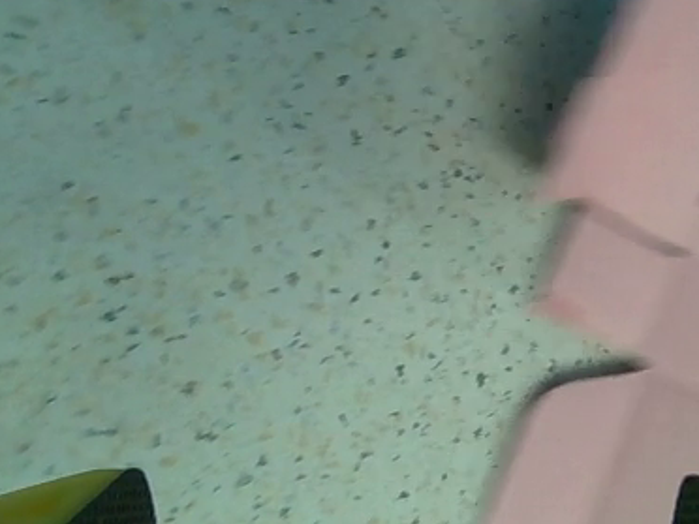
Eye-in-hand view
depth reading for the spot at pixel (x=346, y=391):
197 mm.
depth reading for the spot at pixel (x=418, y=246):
204 mm.
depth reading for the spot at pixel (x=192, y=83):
174 mm.
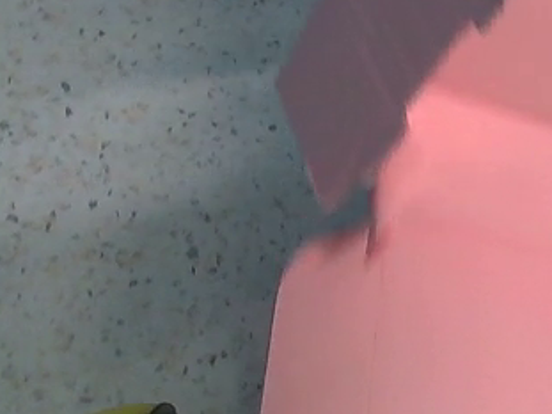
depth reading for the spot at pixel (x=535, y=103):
206 mm.
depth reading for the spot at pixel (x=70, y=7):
297 mm.
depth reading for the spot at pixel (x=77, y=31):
293 mm.
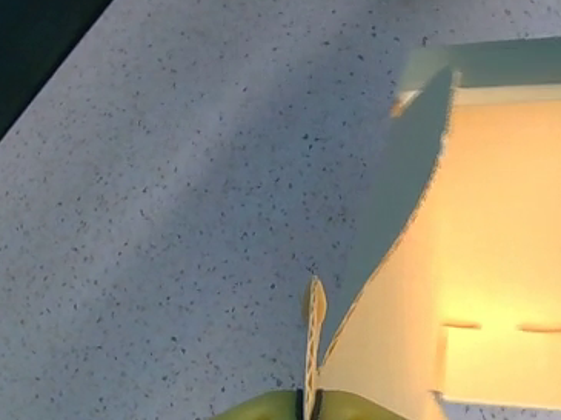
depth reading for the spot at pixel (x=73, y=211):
489 mm.
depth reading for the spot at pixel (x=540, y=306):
267 mm.
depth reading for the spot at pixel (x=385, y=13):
443 mm.
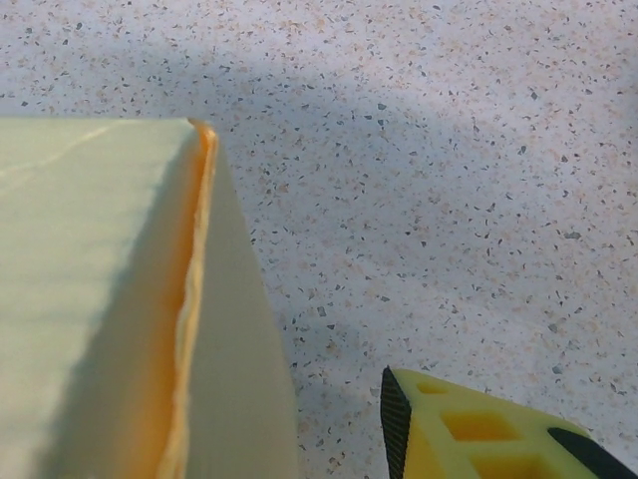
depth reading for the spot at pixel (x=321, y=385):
164 mm.
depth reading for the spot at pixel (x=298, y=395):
163 mm.
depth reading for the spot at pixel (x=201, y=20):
210 mm.
